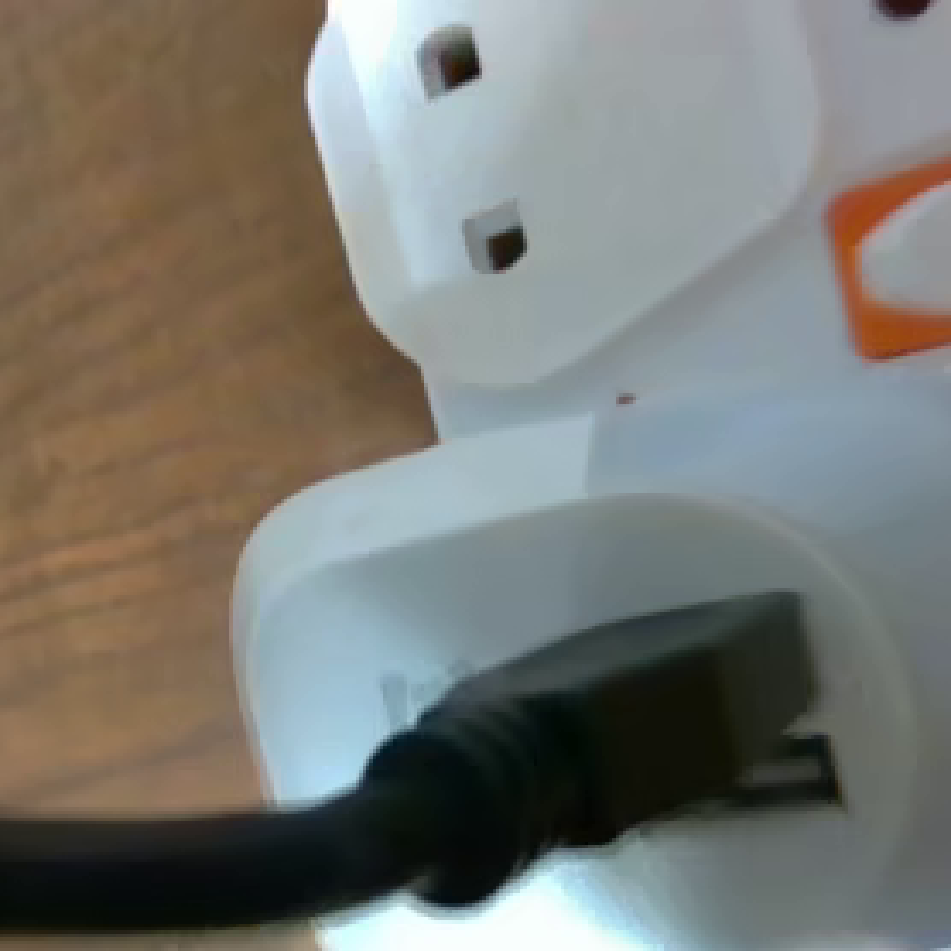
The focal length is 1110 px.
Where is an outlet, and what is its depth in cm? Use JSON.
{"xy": [562, 138], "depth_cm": 10.7}
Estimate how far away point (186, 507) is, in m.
0.172
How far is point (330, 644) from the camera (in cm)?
9.5
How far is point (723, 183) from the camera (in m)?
0.102
